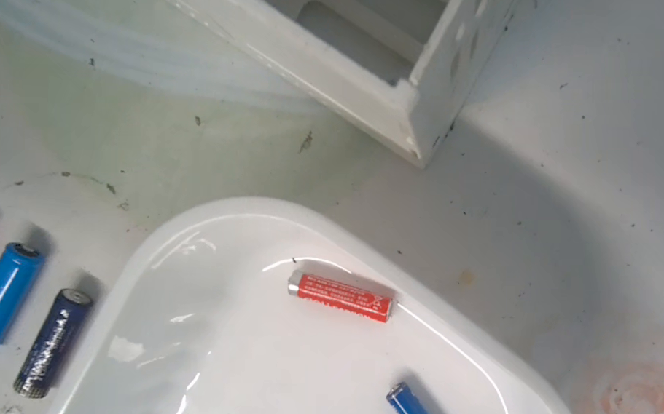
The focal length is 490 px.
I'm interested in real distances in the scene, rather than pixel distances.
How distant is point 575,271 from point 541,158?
0.045m

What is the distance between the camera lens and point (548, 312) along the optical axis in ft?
0.625

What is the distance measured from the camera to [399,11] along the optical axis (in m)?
0.208

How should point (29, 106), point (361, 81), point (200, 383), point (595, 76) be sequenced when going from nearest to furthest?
point (361, 81) < point (595, 76) < point (200, 383) < point (29, 106)

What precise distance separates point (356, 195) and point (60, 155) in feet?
0.442

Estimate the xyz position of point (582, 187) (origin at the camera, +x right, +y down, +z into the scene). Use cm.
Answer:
(10.2, -0.7, 19.1)

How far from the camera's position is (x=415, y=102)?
11.9 cm

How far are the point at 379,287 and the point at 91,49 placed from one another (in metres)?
0.158

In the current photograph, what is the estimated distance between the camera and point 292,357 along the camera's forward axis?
211 millimetres

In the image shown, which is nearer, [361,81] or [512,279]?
[361,81]

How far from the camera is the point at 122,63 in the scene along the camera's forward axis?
0.784 ft

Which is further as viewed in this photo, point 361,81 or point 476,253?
point 476,253

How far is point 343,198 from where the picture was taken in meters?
0.213

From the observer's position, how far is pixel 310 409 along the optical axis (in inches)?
8.20

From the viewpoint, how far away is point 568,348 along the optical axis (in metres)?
0.188

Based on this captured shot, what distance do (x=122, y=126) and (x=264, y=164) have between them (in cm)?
6.5

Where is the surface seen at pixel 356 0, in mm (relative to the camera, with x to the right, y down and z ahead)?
(12, -75, 212)

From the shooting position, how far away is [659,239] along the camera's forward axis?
18.3cm

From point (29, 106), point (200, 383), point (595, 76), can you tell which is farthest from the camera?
point (29, 106)

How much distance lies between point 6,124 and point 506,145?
221 mm

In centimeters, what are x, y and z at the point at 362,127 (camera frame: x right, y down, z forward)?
(1.4, -2.9, 20.7)

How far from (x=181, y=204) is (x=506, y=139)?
14.1 centimetres

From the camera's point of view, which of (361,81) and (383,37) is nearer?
(361,81)
